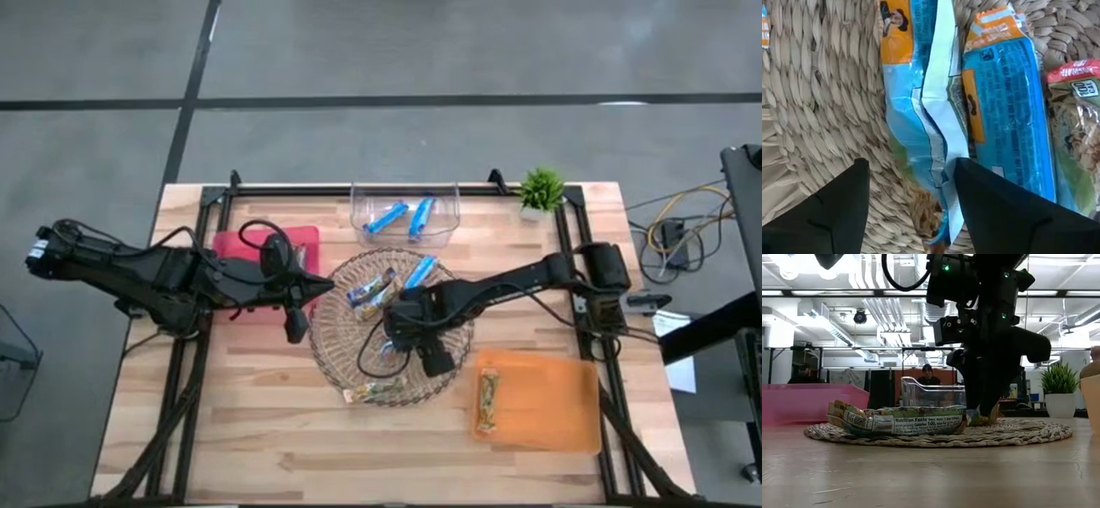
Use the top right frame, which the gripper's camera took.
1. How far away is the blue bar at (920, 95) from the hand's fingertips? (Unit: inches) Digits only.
1.2
